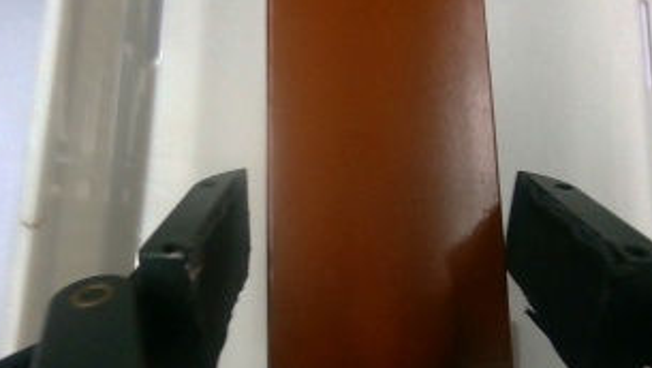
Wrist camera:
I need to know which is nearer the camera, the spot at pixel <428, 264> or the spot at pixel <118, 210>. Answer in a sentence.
When the spot at pixel <428, 264> and the spot at pixel <118, 210> are compared by distance to the camera, the closer is the spot at pixel <428, 264>.

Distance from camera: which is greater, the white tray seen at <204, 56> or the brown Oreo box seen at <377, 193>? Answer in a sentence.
Comparing the white tray seen at <204, 56> with the brown Oreo box seen at <377, 193>, the object at greater depth is the white tray.

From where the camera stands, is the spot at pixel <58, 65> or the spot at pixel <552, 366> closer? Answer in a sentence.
For the spot at pixel <58, 65> versus the spot at pixel <552, 366>, closer to the camera is the spot at pixel <58, 65>.

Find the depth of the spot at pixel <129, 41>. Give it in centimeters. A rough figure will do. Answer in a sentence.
The spot at pixel <129, 41> is at a depth of 14 cm.

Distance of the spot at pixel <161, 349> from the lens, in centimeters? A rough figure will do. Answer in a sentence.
The camera sees the spot at pixel <161, 349> at a depth of 7 cm.

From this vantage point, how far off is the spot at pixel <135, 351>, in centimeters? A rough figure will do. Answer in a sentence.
The distance between the lens and the spot at pixel <135, 351> is 5 cm.

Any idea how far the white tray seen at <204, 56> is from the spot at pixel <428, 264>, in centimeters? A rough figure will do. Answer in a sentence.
The Euclidean distance from the white tray seen at <204, 56> to the spot at pixel <428, 264> measures 10 cm.

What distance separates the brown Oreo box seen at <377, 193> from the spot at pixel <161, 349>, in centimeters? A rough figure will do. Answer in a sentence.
A string stretched from the brown Oreo box seen at <377, 193> to the spot at pixel <161, 349> would measure 5 cm.

